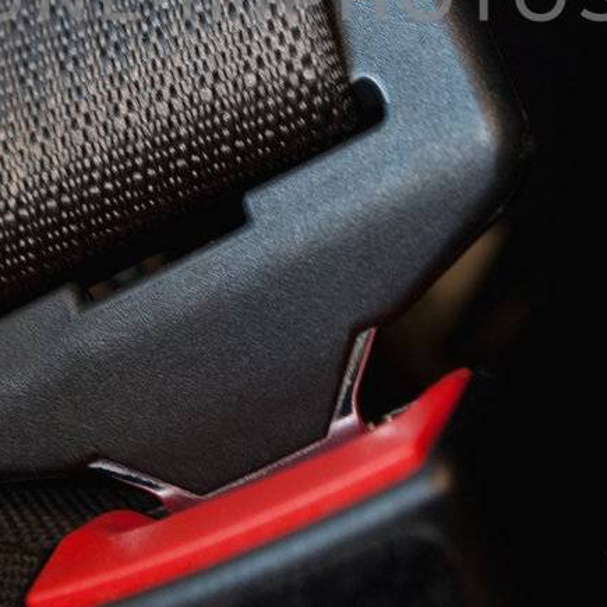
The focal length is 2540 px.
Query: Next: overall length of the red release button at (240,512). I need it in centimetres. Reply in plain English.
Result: The overall length of the red release button at (240,512) works out to 4.0 cm.
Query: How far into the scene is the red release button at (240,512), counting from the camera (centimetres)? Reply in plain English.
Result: The camera depth at the red release button at (240,512) is 20.5 cm.
